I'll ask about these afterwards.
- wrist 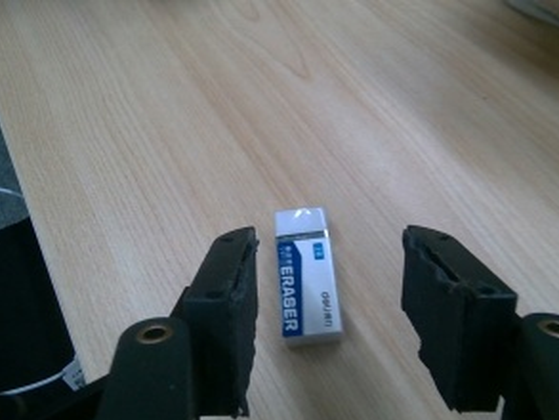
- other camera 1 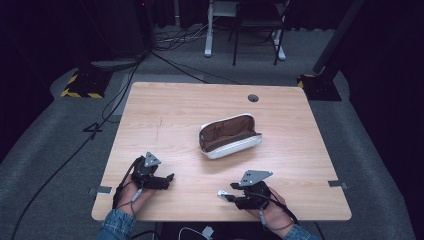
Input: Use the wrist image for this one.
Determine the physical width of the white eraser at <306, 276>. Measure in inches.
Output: 0.7 inches
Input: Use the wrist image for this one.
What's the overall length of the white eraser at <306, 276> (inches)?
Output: 1.7 inches
